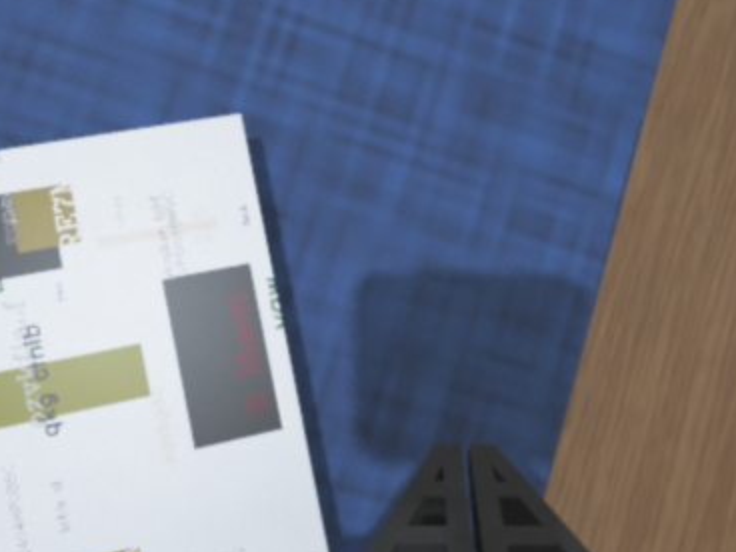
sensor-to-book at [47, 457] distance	14.0 centimetres
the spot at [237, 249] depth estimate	14.7 centimetres
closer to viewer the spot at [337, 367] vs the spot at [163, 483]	the spot at [163, 483]
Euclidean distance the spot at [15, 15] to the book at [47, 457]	9.4 centimetres
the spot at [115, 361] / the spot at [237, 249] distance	3.1 centimetres
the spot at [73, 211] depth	14.4 centimetres
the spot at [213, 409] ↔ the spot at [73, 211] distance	4.7 centimetres
